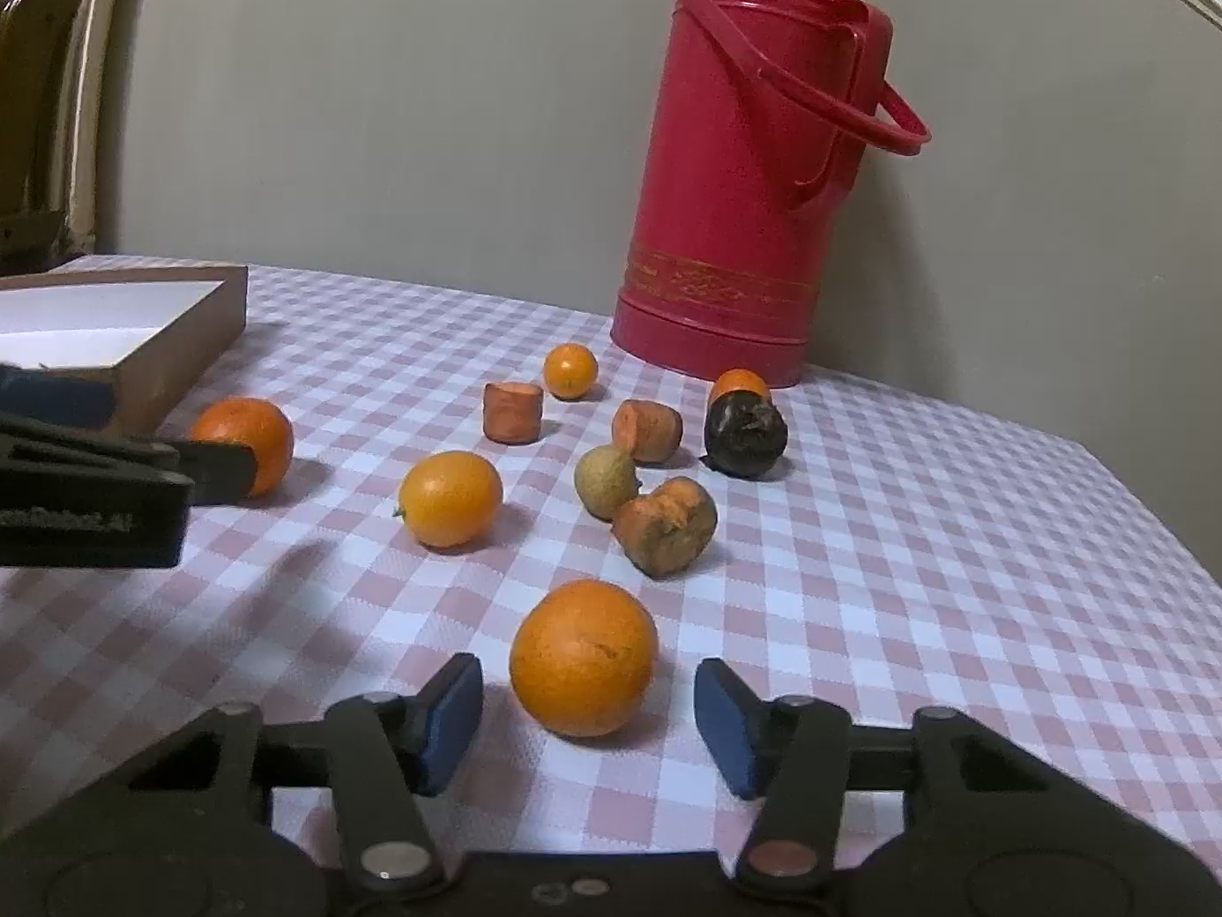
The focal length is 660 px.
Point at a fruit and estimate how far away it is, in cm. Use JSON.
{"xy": [585, 648], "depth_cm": 14.7}
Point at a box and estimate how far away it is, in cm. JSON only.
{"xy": [134, 330], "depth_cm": 37.0}
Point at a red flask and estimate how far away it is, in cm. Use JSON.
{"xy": [762, 190], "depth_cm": 38.3}
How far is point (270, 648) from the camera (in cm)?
16.8
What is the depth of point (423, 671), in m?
0.172
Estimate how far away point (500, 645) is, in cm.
18.8
